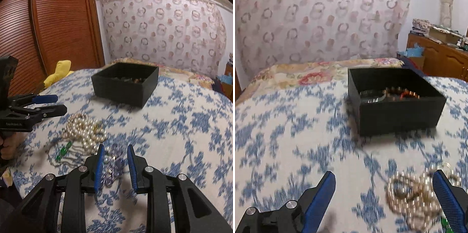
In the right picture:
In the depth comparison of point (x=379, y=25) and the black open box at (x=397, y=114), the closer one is the black open box at (x=397, y=114).
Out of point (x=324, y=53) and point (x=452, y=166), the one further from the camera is point (x=324, y=53).
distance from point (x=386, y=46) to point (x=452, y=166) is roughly 2.196 metres
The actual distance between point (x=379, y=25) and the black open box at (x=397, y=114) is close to 2.079 metres.
